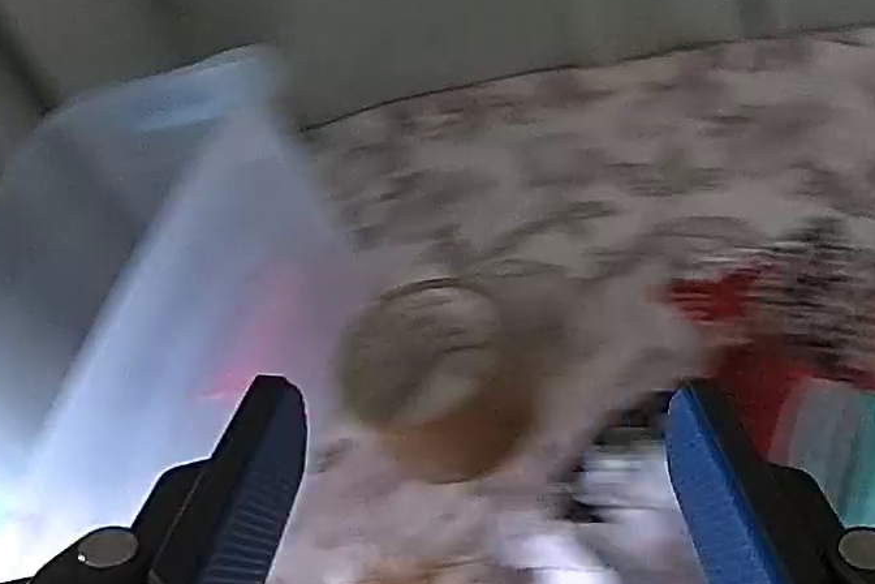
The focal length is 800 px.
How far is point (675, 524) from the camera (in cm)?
24.5
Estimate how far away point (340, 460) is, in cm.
39.7
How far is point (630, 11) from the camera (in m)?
0.47
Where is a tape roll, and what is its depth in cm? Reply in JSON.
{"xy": [438, 370], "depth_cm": 41.6}
